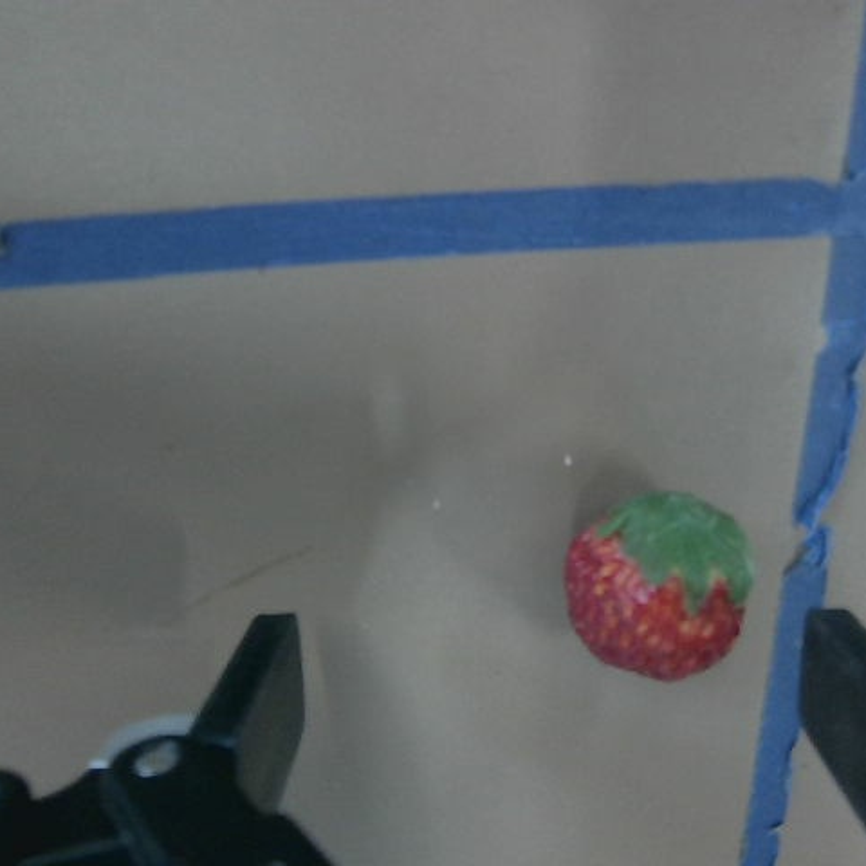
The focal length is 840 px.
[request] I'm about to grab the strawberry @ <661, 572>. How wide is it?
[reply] 3.3 cm
